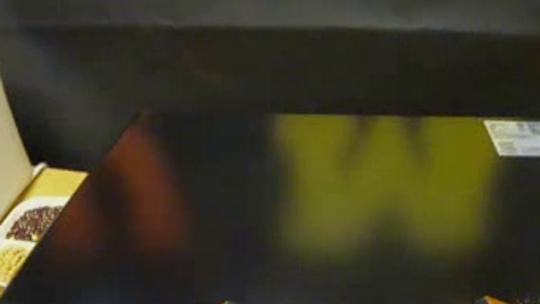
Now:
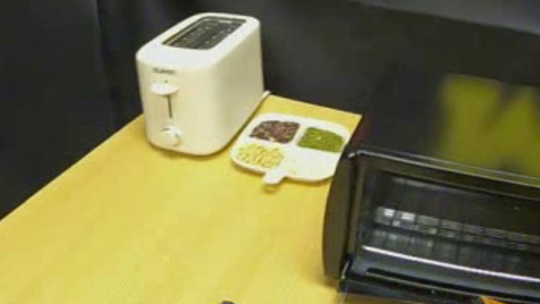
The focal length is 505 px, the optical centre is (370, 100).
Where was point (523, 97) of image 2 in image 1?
[387, 130]
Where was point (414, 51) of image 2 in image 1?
[221, 83]
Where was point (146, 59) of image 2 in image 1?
out of view
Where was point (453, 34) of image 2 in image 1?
[271, 47]
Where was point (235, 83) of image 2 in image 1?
out of view
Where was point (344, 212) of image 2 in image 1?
out of view
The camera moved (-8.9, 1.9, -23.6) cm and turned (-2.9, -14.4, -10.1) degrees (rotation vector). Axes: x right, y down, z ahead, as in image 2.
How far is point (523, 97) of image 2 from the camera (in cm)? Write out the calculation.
In image 1: (387, 130)
Lens distortion: too large to triangulate
Depth by eye ≈ 50.3 cm
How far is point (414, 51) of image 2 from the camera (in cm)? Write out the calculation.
In image 1: (221, 83)
Lens distortion: too large to triangulate
Depth by eye ≈ 83.2 cm
